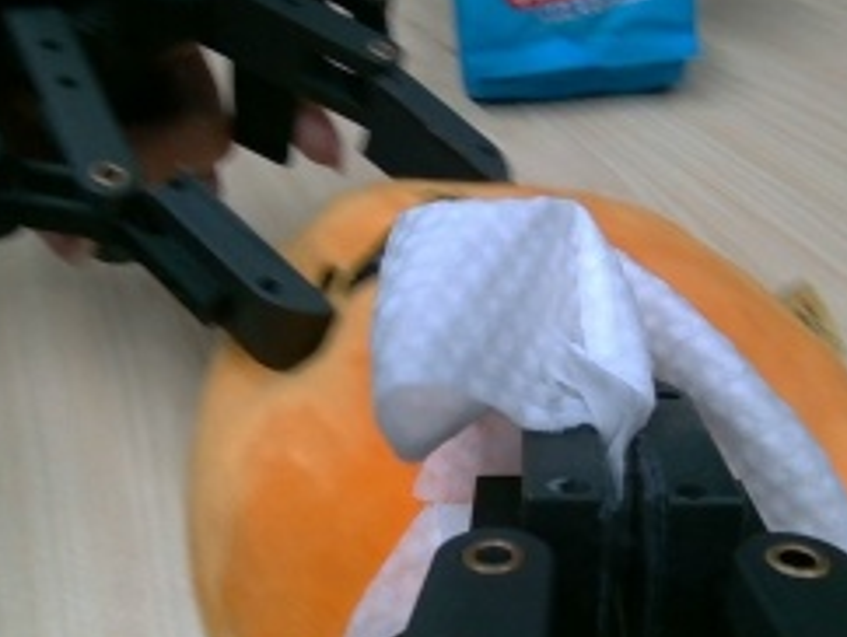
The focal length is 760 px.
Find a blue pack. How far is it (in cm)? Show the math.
Location: (572, 26)
Edge pixels: (460, 29), (694, 29)
Size in the image = 694 - 460 = 234 px
Actual size ≈ 10.8 cm
Depth = focal length × actual size / size in the image = 760 × 10.8 / 234 = 35.1 cm
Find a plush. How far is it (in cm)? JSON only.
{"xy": [306, 505], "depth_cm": 10.4}
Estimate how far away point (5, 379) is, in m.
0.25
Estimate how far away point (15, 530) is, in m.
0.20
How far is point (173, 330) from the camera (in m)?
0.26
